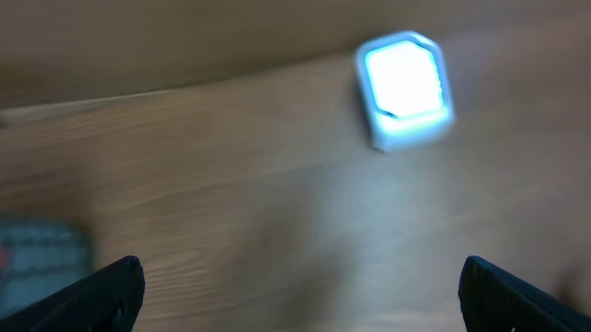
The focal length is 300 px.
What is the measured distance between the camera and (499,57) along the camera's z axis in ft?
1.444

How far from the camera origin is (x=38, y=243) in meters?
0.331

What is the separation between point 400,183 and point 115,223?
0.424 m

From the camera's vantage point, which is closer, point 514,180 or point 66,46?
point 66,46

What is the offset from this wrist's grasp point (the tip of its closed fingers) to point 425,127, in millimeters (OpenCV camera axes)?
(161, -82, 277)

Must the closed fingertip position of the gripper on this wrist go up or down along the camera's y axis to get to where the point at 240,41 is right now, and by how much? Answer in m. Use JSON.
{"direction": "up", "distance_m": 0.194}

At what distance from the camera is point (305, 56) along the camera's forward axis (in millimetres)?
436

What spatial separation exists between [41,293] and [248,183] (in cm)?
26.4

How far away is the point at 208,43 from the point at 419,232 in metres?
0.370

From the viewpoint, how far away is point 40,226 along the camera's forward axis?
1.137ft

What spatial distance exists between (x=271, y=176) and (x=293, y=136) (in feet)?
0.225

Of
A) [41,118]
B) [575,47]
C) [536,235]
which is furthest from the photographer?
[41,118]

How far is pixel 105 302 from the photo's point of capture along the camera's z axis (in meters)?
0.079

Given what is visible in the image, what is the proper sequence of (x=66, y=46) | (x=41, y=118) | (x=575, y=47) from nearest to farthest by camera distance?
(x=66, y=46)
(x=575, y=47)
(x=41, y=118)

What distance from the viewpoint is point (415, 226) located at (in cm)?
40.3

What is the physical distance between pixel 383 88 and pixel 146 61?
0.308m

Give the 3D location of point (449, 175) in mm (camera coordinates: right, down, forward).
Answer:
(211, 12, 413)

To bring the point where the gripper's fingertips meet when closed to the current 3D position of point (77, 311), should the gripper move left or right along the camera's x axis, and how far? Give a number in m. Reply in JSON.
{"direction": "left", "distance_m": 0.050}

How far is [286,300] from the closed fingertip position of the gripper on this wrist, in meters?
0.339

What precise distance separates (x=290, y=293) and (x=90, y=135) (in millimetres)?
408

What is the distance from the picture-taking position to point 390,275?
39.4cm

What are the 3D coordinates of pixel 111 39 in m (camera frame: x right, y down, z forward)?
(-0.214, -0.148, 0.344)

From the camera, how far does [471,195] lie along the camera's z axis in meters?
0.404

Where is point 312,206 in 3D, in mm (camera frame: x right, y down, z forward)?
(23, 55, 424)

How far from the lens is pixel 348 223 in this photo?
0.414 meters

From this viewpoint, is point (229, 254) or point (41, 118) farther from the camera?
point (41, 118)
